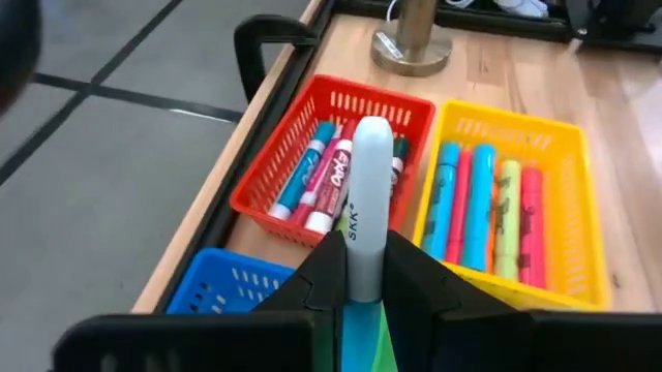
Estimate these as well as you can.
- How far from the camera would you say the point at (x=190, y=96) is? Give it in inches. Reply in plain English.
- The point at (x=190, y=96) sits 63.9 inches from the camera.
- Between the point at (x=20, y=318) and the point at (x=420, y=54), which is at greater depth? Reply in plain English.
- Of the point at (x=20, y=318) and the point at (x=420, y=54), the more remote from the camera is the point at (x=20, y=318).
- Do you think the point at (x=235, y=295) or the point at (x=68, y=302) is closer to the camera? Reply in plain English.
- Of the point at (x=68, y=302) and the point at (x=235, y=295), the one nearer the lens is the point at (x=235, y=295).
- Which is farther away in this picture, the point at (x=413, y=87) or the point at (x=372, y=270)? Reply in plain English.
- Of the two, the point at (x=413, y=87) and the point at (x=372, y=270), the farther is the point at (x=413, y=87).
